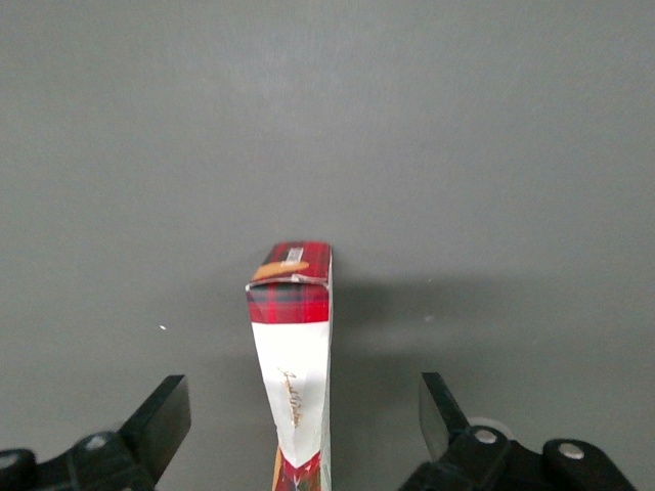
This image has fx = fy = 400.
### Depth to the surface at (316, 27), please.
The estimated depth of the surface at (316, 27) from the camera is 10.4 inches.

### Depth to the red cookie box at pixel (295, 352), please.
The estimated depth of the red cookie box at pixel (295, 352) from the camera is 7.9 inches.

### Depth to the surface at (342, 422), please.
The estimated depth of the surface at (342, 422) from the camera is 12.7 inches.

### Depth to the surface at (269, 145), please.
The estimated depth of the surface at (269, 145) from the camera is 11.1 inches.

